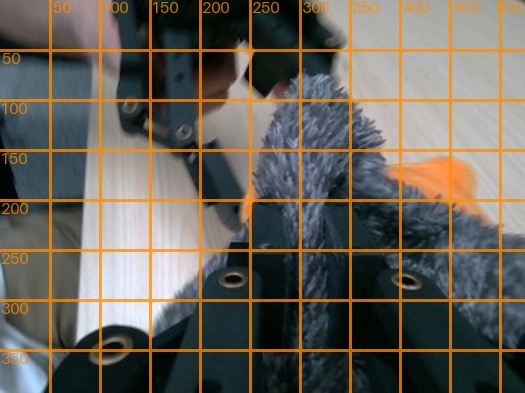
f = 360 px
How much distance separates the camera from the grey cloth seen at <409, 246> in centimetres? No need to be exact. Approx. 10 centimeters
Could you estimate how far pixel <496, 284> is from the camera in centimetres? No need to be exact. Approx. 9 centimeters
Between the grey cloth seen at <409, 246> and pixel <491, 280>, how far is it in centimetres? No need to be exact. Approx. 2 centimeters
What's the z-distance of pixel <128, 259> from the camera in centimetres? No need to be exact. Approx. 23 centimeters
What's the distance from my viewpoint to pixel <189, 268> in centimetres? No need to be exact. Approx. 23 centimeters
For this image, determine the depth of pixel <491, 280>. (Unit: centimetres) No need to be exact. Approx. 9 centimeters
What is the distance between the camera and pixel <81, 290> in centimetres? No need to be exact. Approx. 21 centimeters
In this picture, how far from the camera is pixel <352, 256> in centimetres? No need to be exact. Approx. 7 centimeters
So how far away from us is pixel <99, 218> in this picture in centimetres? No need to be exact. Approx. 25 centimeters
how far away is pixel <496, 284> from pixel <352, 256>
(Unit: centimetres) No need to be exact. Approx. 5 centimeters
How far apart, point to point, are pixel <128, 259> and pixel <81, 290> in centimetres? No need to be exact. Approx. 3 centimeters
